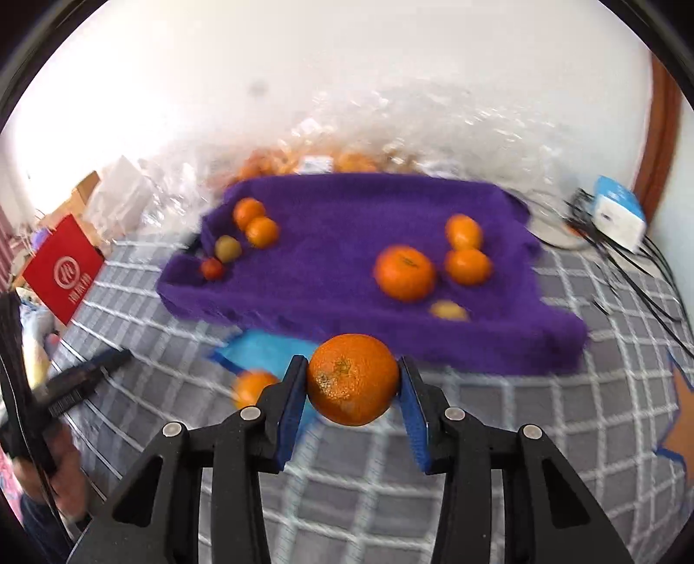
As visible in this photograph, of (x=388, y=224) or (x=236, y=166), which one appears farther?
(x=236, y=166)

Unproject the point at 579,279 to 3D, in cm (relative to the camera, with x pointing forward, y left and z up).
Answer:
(20.0, -23.4, 1.6)

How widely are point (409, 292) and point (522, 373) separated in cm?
10.4

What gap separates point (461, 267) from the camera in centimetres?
20.0

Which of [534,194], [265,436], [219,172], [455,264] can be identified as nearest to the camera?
[265,436]

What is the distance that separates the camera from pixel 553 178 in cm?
28.2

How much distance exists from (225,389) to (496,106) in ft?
1.474

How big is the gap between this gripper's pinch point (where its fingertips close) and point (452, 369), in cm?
8.1

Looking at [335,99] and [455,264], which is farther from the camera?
[335,99]

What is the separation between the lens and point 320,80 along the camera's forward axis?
1.087 ft

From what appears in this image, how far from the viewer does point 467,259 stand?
0.198 m

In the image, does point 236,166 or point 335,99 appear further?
point 236,166

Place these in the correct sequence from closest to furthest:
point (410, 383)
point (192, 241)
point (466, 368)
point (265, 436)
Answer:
point (265, 436) → point (410, 383) → point (466, 368) → point (192, 241)

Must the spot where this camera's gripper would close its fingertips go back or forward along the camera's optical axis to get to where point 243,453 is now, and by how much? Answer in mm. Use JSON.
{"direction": "back", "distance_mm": 71}

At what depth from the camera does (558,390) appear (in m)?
0.143

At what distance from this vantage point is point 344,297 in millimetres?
216

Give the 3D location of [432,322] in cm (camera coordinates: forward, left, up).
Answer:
(15.7, -4.9, -1.7)

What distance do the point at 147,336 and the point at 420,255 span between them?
0.267 meters

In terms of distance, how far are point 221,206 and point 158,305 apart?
0.139 metres

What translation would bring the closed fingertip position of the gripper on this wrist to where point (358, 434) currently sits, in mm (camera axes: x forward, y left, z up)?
(20, -3, -50)

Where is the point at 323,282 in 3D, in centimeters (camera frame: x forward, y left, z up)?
(22.9, 2.5, 1.1)

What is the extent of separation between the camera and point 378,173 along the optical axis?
0.293 m

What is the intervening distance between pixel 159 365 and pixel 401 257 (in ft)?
0.748

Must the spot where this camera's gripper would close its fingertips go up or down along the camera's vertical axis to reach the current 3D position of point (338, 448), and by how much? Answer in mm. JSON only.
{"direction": "down", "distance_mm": 57}

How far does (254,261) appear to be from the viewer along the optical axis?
0.839 ft

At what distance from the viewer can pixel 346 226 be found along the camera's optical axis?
0.913ft

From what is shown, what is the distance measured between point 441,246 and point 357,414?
0.641ft
